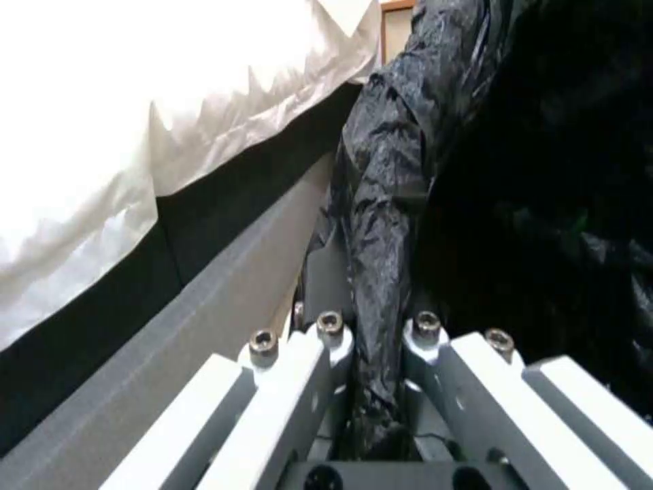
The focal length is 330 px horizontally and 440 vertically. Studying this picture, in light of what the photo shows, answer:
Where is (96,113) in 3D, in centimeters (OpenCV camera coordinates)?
(-21.9, -9.4, 31.5)

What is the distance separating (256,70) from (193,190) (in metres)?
0.172

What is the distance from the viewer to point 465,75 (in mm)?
122

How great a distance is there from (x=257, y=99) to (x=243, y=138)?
0.170 ft

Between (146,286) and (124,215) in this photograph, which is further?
(146,286)

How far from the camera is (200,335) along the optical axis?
0.507 m

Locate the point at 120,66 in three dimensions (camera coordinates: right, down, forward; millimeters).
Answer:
(-209, -137, 336)

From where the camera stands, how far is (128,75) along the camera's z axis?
0.342 m

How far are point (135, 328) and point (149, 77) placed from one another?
0.241 m

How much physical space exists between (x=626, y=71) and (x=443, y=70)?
0.095 metres

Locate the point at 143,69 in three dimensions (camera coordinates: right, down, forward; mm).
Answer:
(-196, -142, 356)

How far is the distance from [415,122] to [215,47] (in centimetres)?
41.7

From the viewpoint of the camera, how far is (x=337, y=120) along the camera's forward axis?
2.904ft

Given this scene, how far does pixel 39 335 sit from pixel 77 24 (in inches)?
9.16

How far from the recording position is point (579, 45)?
0.468ft

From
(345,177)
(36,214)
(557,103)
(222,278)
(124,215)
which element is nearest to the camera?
(345,177)

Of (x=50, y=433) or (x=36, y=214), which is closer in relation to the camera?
(x=36, y=214)

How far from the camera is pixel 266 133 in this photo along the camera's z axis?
57.6 centimetres

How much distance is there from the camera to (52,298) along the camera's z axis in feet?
1.033

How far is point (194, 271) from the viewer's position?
51.7 centimetres

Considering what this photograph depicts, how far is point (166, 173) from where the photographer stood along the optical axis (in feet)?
1.318

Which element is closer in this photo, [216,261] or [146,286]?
[146,286]

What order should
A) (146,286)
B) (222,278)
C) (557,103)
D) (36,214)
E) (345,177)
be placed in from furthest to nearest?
(222,278)
(146,286)
(36,214)
(557,103)
(345,177)
